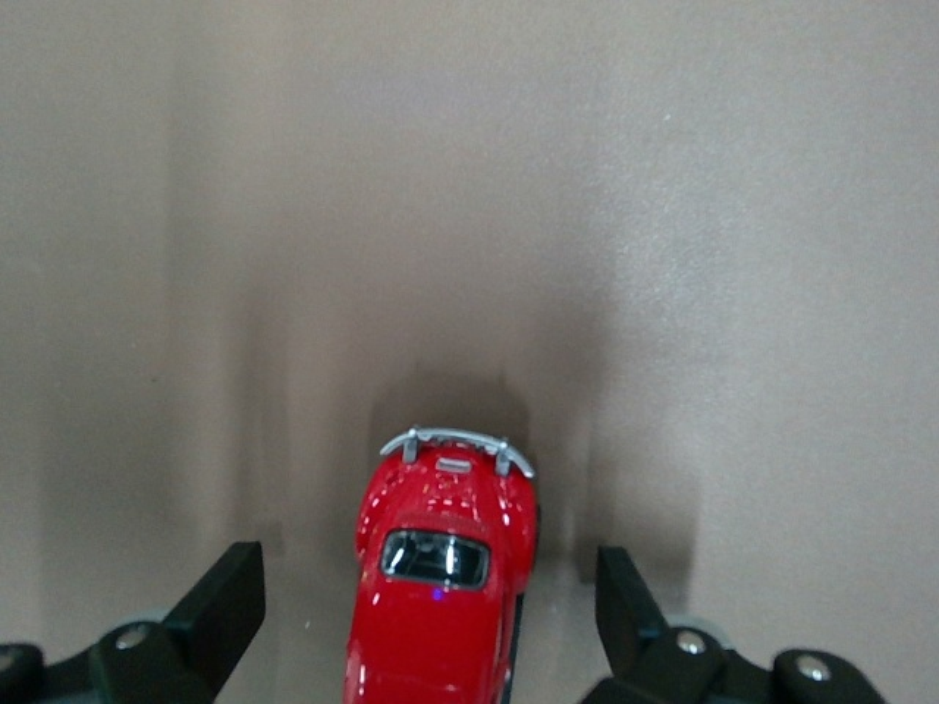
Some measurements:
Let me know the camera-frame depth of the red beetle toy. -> 12.2 centimetres
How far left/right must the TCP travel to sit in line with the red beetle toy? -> 0.3 centimetres to the right
